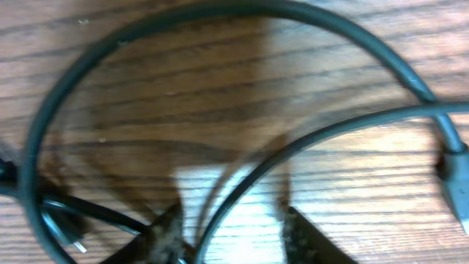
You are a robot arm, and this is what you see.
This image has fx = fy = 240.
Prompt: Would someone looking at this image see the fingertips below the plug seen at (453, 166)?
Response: Yes.

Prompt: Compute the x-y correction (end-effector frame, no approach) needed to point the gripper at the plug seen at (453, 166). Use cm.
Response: Just 7.8 cm right and 2.5 cm up.

